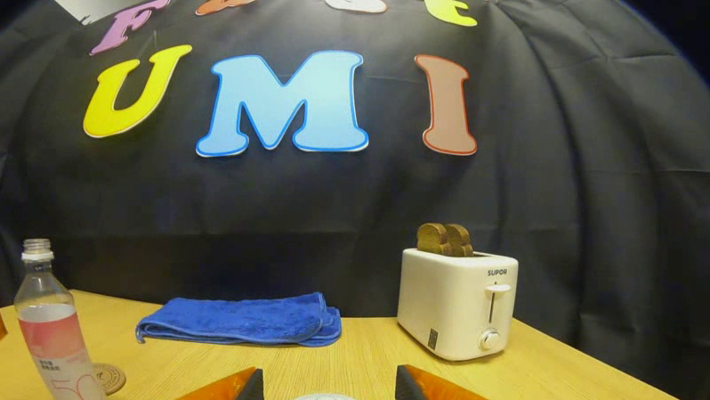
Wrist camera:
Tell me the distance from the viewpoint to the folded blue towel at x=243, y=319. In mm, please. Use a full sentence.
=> The folded blue towel at x=243, y=319 sits 414 mm from the camera.
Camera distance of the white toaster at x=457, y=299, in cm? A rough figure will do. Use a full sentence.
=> From where the picture was taken, the white toaster at x=457, y=299 is about 34 cm away.
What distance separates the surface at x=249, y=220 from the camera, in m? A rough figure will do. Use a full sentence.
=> The distance from the camera to the surface at x=249, y=220 is 0.53 m.
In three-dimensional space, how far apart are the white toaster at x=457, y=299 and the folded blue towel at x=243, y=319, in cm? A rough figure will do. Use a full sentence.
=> As the crow flies, the white toaster at x=457, y=299 to the folded blue towel at x=243, y=319 is 35 cm.
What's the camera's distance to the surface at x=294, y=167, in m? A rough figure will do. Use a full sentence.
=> Along the camera's viewing axis, the surface at x=294, y=167 is 0.55 m out.
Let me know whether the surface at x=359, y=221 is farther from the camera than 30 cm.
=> Yes
